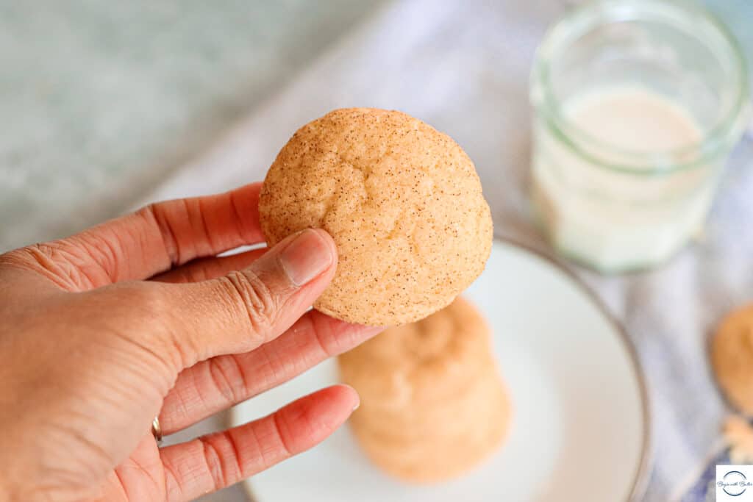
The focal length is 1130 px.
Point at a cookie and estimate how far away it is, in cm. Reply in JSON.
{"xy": [381, 212], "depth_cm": 30.8}
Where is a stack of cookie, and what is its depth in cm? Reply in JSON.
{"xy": [429, 395], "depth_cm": 40.3}
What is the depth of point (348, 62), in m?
0.528
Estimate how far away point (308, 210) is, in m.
0.311
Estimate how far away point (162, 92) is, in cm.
55.7
